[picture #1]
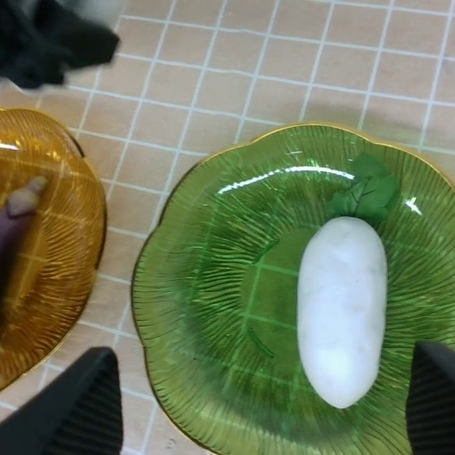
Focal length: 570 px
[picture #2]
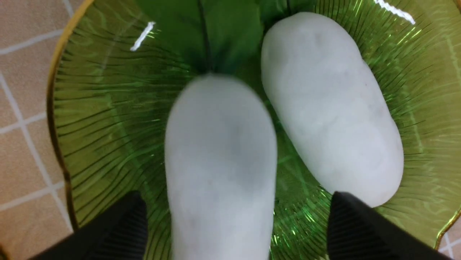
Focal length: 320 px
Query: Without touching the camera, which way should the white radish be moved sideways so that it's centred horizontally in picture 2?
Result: left
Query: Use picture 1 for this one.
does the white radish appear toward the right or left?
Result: right
